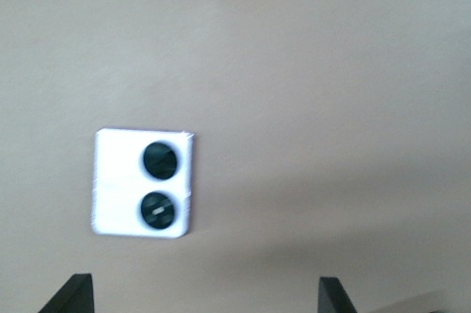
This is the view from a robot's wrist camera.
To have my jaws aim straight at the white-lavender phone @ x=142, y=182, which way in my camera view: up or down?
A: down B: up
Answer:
B
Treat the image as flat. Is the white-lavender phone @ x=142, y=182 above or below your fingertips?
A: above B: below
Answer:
A
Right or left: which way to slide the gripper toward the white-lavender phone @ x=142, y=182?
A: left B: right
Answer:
A
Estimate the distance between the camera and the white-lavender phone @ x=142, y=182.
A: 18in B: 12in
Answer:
B
